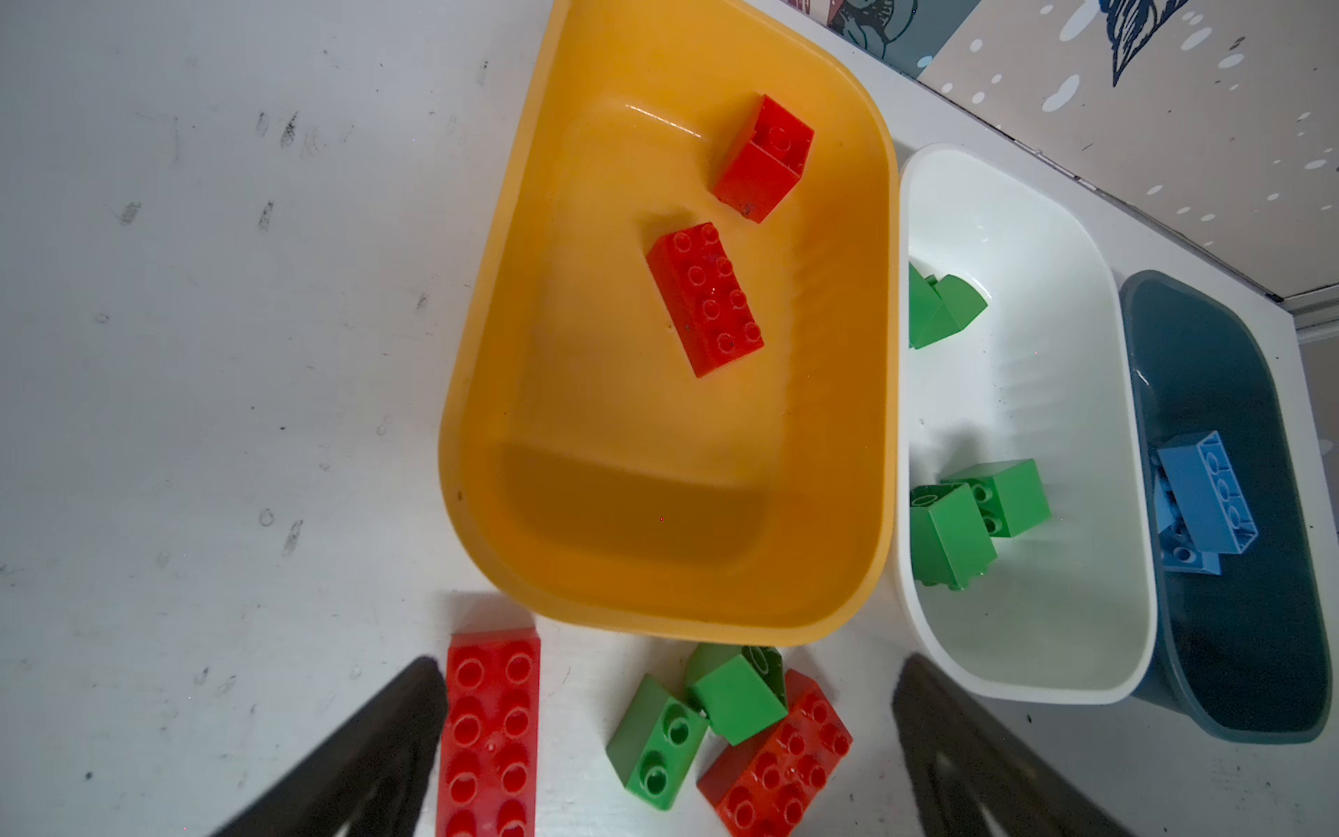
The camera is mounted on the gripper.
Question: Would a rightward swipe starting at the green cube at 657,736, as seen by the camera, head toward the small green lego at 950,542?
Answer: yes

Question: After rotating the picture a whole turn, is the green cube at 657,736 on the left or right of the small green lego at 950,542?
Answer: left

